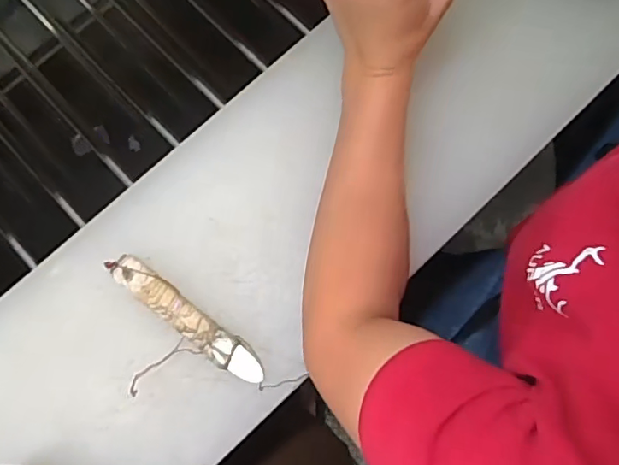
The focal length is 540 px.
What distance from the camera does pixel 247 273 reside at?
49.8 centimetres

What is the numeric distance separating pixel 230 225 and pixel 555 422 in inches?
13.37

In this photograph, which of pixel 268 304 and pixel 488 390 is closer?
pixel 488 390

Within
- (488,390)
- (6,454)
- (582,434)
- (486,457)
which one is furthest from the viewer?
(6,454)

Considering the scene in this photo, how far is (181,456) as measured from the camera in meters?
0.464

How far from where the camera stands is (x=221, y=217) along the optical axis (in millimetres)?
506

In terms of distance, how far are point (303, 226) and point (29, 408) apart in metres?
0.291

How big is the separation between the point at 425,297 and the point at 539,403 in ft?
1.410

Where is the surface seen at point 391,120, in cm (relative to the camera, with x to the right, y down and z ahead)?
(6.9, -9.5, 46.2)

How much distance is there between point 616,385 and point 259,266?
12.92 inches

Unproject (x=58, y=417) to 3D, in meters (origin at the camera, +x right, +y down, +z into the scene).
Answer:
(-0.219, 0.162, 0.476)

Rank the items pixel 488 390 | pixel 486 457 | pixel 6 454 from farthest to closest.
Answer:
1. pixel 6 454
2. pixel 488 390
3. pixel 486 457

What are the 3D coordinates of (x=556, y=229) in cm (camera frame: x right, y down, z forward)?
(15.8, -0.2, 34.9)

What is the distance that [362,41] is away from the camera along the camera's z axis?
433 mm

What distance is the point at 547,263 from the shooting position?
330 millimetres

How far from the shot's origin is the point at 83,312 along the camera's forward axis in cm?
49.8

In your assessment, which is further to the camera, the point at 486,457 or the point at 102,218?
the point at 102,218

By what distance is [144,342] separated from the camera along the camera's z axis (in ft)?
1.575

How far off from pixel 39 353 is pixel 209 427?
17.0 centimetres

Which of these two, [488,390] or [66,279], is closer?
[488,390]

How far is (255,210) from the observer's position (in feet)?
1.663

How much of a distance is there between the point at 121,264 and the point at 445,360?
30.7 centimetres

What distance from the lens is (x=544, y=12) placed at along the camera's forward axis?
542 mm
